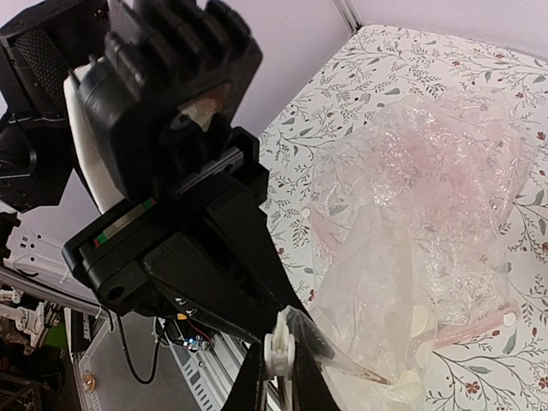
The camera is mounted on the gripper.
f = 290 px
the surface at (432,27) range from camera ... 51 centimetres
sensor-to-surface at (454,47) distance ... 45 centimetres
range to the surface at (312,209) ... 47 centimetres
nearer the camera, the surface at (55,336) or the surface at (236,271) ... the surface at (236,271)
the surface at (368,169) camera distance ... 44 centimetres
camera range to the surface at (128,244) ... 10 centimetres
